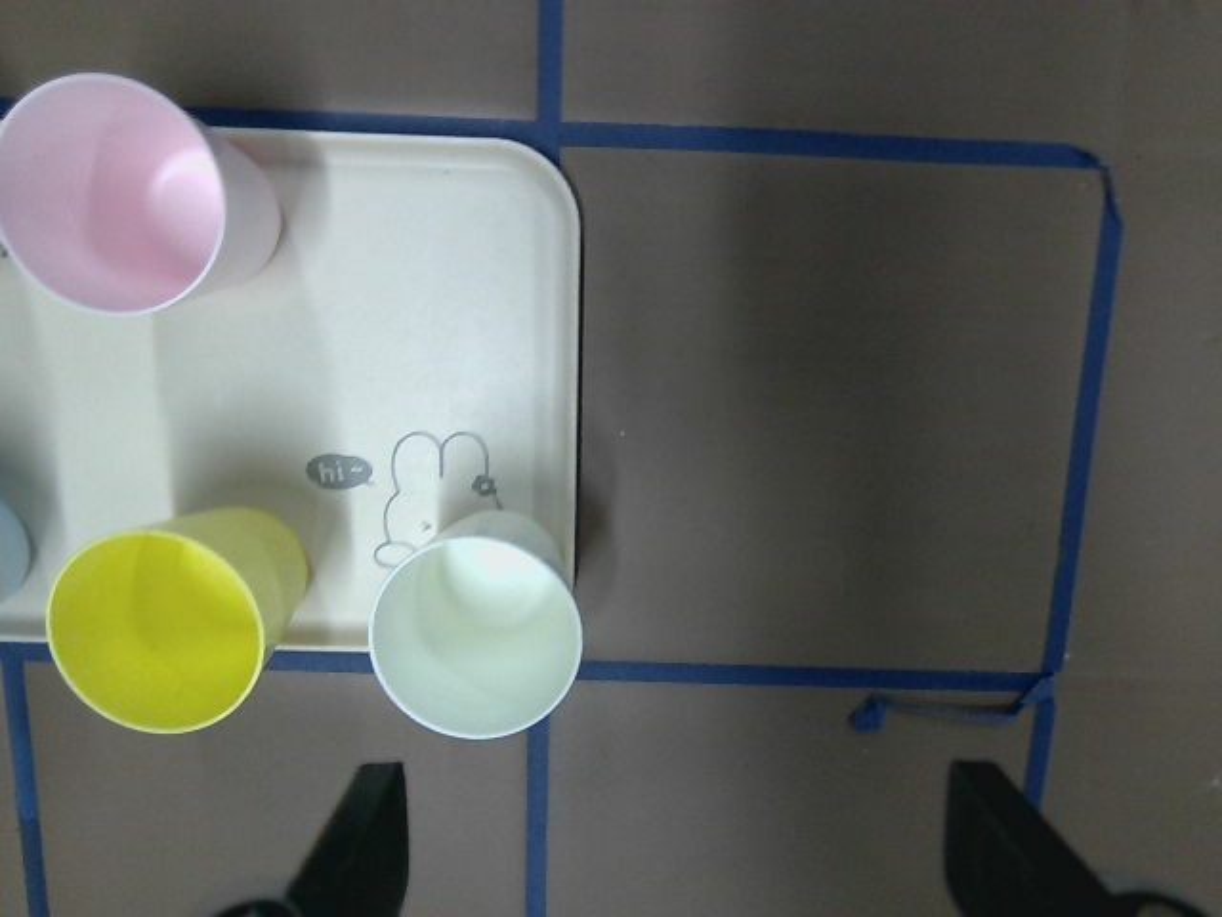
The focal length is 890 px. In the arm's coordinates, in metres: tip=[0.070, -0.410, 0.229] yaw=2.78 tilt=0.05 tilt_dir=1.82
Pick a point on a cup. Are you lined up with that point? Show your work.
Cup: at (134, 211)
Spot straight below the gripper: (632, 509)
Error right in the image ≈ -0.193 m
Error up in the image ≈ 0.130 m
Image right, in the arm's axes = (cos(yaw), sin(yaw)) = (cos(2.78), sin(2.78)) = (-0.935, 0.354)
Image up, in the arm's axes = (-sin(yaw), cos(yaw)) = (-0.354, -0.935)
Move = error right × image right + error up × image up = -0.193 × (-0.935, 0.354) + 0.130 × (-0.354, -0.935) = (0.134, -0.190) m
Goal = tip + move = (0.070, -0.410) + (0.134, -0.190) = (0.204, -0.600) m
Length of the move = √(0.134² + (-0.190)²) = 0.232 m
Lined up (within 0.02 m)? 0.232 ≥ 0.02, so no
